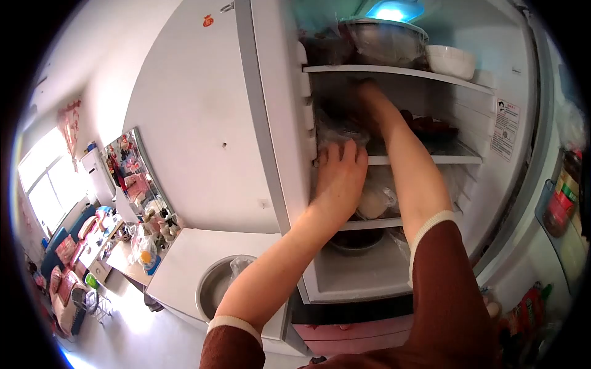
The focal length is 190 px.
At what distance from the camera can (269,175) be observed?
0.841 feet

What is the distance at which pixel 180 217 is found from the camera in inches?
40.75

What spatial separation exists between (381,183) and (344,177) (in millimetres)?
153

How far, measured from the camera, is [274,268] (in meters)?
0.24

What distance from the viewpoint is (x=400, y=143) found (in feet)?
0.94

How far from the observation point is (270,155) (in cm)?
23.9

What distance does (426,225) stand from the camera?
21.9cm

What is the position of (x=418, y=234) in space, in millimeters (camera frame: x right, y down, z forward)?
(156, 57, 226)

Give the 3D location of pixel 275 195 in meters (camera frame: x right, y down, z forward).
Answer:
(-0.045, 0.003, 0.275)

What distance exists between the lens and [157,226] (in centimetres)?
108.4

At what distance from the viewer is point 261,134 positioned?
0.22 m

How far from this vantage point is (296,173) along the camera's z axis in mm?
252

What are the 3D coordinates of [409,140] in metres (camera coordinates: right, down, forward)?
(0.172, -0.088, 0.273)
